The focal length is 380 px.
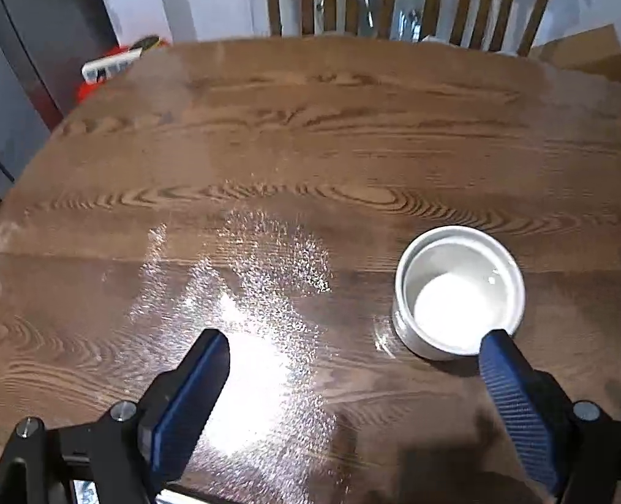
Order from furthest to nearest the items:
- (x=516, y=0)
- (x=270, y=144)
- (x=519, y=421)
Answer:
(x=516, y=0)
(x=270, y=144)
(x=519, y=421)

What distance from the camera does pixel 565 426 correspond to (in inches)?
2.50

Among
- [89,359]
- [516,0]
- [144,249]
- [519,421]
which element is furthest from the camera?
[516,0]

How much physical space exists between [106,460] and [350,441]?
20.5cm

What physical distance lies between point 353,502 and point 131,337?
20.8 cm

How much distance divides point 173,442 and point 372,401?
0.639 ft

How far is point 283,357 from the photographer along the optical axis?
264 mm

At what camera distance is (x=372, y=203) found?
1.047 ft

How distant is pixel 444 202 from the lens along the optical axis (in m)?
0.316

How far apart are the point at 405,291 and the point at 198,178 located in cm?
22.3

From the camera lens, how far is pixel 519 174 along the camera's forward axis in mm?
327

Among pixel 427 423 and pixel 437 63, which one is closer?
pixel 427 423

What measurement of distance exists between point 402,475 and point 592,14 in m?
1.561

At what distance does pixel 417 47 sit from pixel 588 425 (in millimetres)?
481

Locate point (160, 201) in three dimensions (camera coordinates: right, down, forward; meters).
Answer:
(-0.142, -0.046, 0.333)

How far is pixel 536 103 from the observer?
0.374 m

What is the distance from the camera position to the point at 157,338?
0.275 meters

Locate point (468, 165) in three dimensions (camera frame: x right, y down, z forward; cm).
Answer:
(15.2, -8.4, 33.3)

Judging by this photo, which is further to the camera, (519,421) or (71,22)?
(71,22)

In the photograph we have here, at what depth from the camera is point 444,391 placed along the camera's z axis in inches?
9.67

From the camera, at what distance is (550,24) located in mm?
981

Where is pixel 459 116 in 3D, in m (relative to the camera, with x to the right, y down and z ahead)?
(0.159, -0.147, 0.364)

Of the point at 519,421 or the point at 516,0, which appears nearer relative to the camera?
the point at 519,421
